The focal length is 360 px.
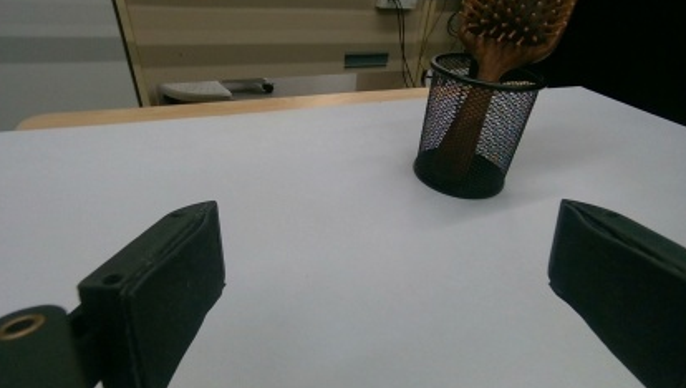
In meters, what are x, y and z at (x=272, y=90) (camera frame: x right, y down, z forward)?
(-0.418, -0.616, 2.141)

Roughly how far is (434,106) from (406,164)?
0.237 ft

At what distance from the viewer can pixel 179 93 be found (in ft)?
5.944

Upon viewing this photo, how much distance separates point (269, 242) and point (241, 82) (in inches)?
84.00

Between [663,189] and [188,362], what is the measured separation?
0.426 metres

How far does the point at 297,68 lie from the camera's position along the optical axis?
1488 mm

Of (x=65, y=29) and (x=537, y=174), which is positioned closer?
(x=537, y=174)

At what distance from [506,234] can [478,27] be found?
0.169 meters

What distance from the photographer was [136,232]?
240mm

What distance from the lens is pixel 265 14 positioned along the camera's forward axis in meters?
1.314

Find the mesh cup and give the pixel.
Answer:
(476, 126)

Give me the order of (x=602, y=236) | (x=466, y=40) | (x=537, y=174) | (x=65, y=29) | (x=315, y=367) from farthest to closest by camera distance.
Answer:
(x=65, y=29) → (x=537, y=174) → (x=466, y=40) → (x=315, y=367) → (x=602, y=236)

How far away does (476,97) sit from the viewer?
258 millimetres

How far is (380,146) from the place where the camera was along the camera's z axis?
14.63 inches

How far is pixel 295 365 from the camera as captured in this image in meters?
0.173

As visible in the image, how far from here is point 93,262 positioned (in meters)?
0.217

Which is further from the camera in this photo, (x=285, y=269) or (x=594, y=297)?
(x=285, y=269)

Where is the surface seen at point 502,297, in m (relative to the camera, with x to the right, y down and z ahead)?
(0.097, 0.063, 0.216)
